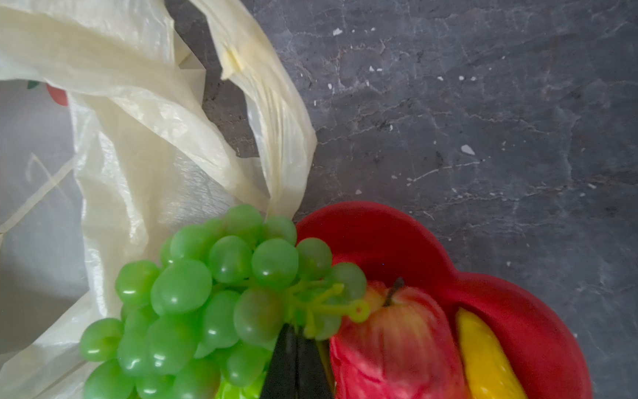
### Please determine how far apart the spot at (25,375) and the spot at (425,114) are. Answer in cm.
31.8

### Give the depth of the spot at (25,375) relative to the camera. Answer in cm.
15.0

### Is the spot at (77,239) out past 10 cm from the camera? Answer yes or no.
yes

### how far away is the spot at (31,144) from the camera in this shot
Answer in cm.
20.6

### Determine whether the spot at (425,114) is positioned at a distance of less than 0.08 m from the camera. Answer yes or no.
no

